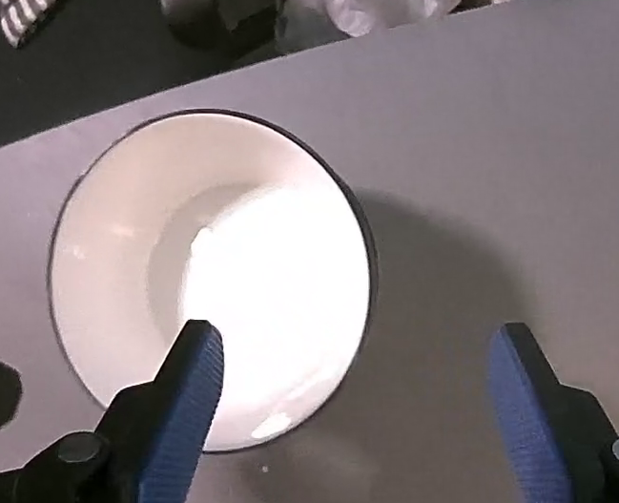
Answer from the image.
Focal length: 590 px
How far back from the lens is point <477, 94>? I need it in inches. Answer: 10.4in
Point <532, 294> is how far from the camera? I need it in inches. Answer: 10.0in
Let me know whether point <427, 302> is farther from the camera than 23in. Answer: no
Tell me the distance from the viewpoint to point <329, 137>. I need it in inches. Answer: 10.8in
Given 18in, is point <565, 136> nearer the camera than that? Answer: yes
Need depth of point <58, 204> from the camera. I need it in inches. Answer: 11.9in
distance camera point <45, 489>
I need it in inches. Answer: 2.9in
